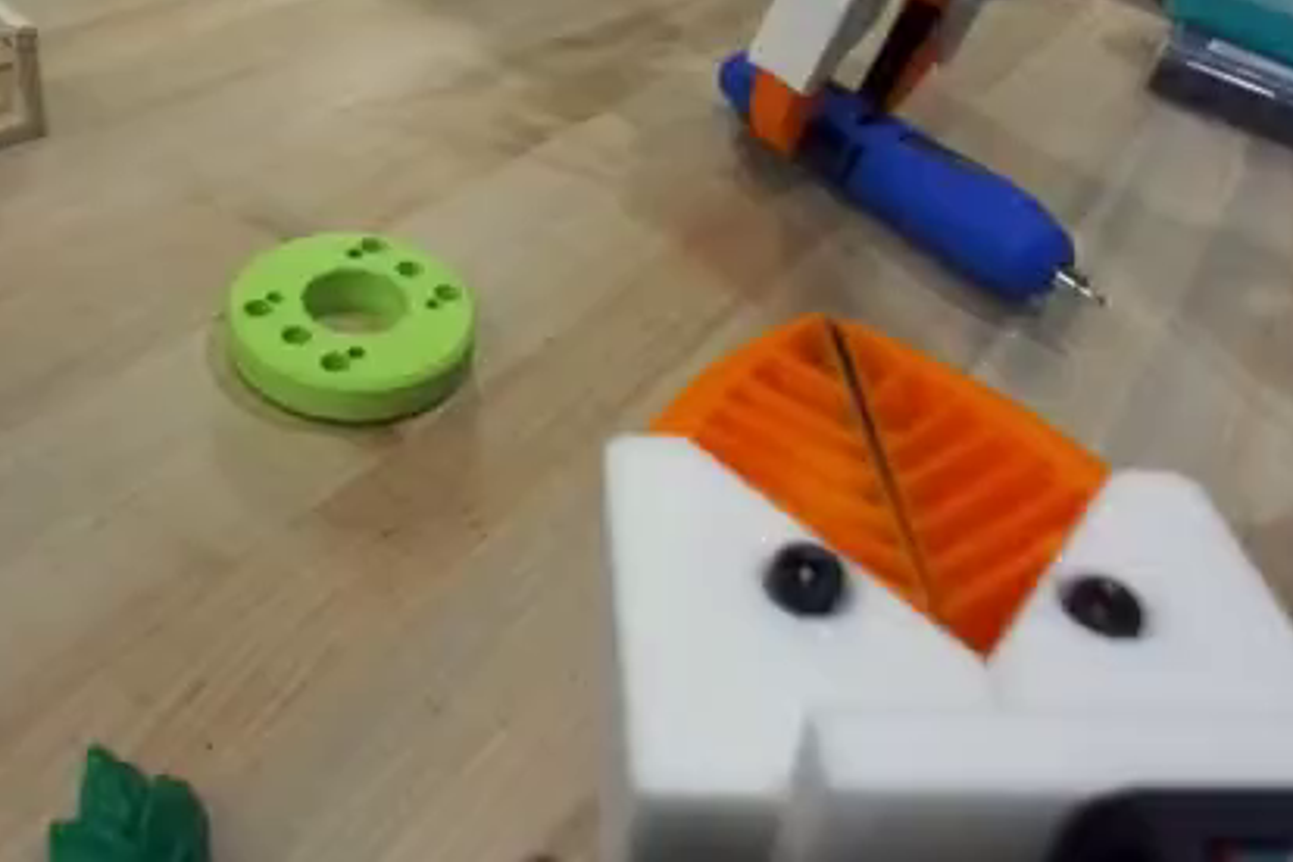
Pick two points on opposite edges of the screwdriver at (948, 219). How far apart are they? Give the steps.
Actual size ≈ 4.5 cm
Edges: (930, 251), (981, 165)
Size in pixels = √((981 - 930)² + (251 - 165)²) = 100 px
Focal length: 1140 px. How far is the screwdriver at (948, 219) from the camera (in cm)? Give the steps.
Distance from the camera = focal length × actual size / size in pixels = 1140 × 4.5 / 100 = 51.3 cm
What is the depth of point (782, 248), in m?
0.52
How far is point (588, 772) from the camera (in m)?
0.30
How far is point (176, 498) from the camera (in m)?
0.35
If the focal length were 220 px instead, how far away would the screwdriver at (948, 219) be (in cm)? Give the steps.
Distance from the camera = focal length × actual size / size in pixels = 220 × 4.5 / 100 = 9.9 cm
